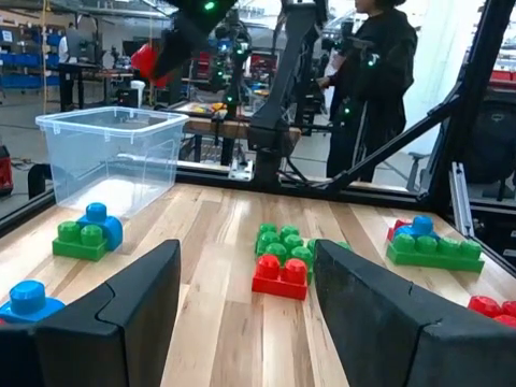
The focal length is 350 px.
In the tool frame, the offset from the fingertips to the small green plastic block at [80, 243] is 190 millimetres left, 153 millimetres down and 301 millimetres forward.
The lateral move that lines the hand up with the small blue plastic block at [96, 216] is 176 millimetres left.
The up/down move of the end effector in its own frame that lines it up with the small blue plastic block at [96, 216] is 129 millimetres down.
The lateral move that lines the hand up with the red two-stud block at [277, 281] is 57 millimetres right.
